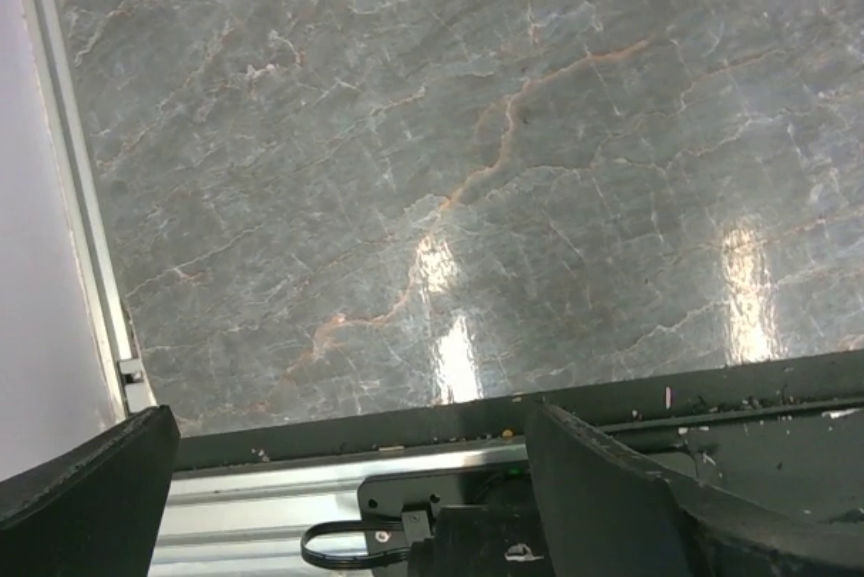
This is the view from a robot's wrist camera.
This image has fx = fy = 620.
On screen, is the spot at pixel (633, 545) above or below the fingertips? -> below
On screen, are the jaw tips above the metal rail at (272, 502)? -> yep
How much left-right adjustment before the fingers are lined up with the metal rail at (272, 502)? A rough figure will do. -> 6 cm to the left
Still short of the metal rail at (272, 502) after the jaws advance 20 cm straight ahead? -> nope
